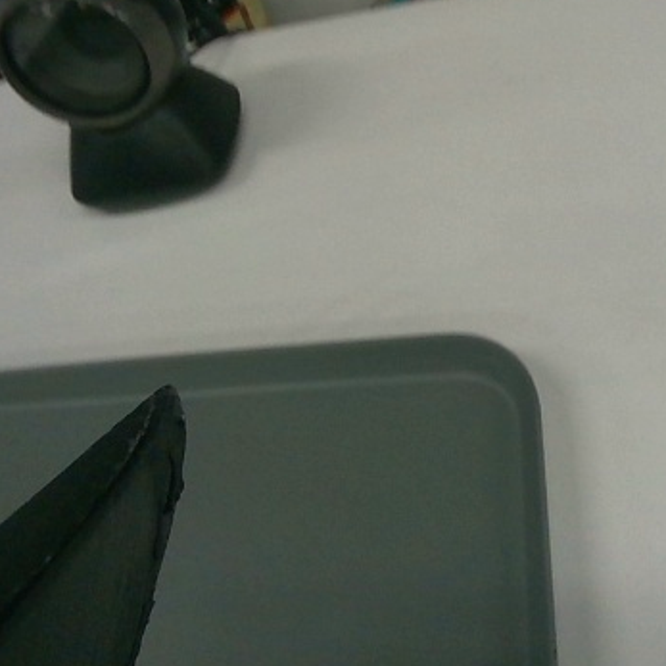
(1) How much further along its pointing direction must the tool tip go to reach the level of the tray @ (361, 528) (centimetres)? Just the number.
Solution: 10.8
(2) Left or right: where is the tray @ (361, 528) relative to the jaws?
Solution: left
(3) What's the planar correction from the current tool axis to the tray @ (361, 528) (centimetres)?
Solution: left: 3.3; down: 16.0
